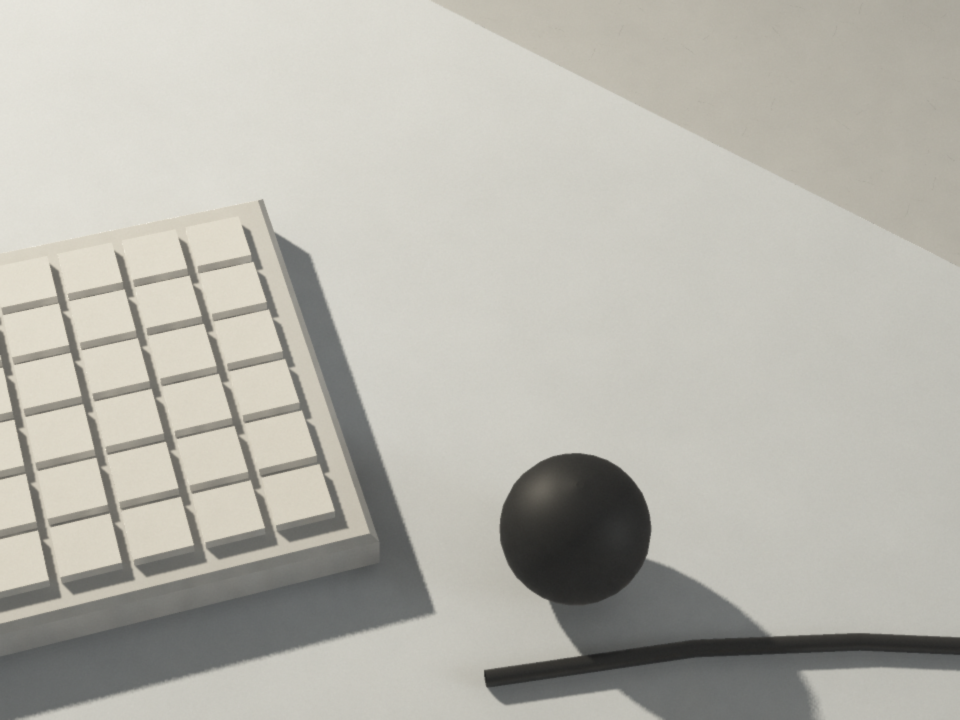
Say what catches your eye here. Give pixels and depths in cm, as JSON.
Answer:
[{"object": "ball", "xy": [575, 529], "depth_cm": 51.3}]

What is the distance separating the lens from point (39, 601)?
1.711 feet

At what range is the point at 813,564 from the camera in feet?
1.810

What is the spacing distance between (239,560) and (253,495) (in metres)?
0.019

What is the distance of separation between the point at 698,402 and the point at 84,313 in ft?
0.583

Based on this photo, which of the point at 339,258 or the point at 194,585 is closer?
the point at 194,585

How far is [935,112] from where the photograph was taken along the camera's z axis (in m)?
1.863

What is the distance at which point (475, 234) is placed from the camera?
625mm

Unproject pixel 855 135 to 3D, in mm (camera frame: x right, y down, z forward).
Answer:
(341, -204, 1842)

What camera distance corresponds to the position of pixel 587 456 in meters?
0.529

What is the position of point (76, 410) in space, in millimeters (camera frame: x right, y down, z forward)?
(-111, 14, 557)

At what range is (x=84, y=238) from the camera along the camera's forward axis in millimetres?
601

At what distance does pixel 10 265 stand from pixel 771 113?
134.4 cm

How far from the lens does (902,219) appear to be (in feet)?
5.830

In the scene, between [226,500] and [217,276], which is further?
[217,276]

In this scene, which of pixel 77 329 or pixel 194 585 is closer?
pixel 194 585

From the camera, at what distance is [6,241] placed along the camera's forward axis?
0.618m

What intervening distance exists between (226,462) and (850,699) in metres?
0.176
